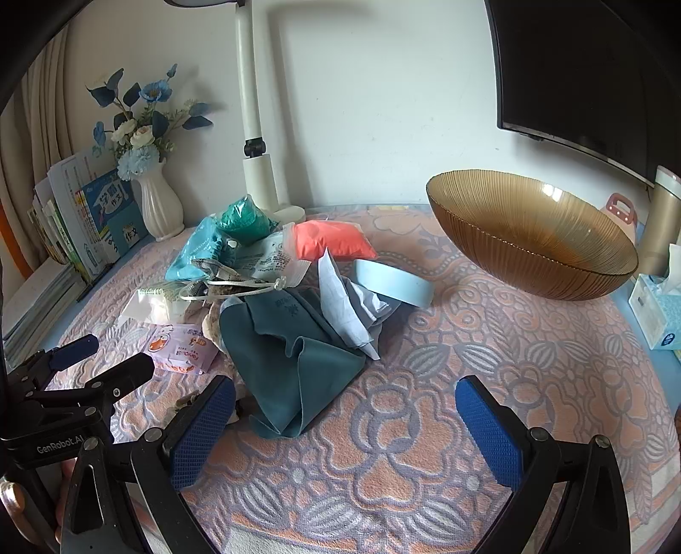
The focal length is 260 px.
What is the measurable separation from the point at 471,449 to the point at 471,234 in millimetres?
153

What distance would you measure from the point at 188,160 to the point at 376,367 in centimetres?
53.3

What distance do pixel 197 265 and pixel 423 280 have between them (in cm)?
16.3

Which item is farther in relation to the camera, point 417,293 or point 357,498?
point 417,293

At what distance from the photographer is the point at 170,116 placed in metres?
0.33

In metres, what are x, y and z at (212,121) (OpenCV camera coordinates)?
(-0.245, -0.339, 0.361)

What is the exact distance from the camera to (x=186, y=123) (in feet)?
1.13

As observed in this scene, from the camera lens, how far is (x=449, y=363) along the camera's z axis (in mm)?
172

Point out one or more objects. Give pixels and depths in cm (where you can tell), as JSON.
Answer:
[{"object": "monitor", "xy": [588, 73]}, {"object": "tissue box", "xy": [658, 315]}, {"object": "red-orange bag", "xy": [330, 241], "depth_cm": 19.2}, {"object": "dark teal cloth", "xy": [294, 362], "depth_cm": 15.9}, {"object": "light blue band", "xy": [396, 281]}, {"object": "amber glass bowl", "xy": [532, 243]}]

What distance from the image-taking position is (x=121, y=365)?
107 mm

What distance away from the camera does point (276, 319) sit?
0.569 ft

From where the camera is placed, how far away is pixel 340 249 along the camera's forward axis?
0.20 m

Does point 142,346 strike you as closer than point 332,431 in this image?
No

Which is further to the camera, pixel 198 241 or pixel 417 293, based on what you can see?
pixel 198 241

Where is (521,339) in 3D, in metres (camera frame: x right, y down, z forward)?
(0.143, 0.029, 0.176)

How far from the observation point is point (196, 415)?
2.90 inches

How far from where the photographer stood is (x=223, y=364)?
192 mm

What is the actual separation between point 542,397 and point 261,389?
0.19 m
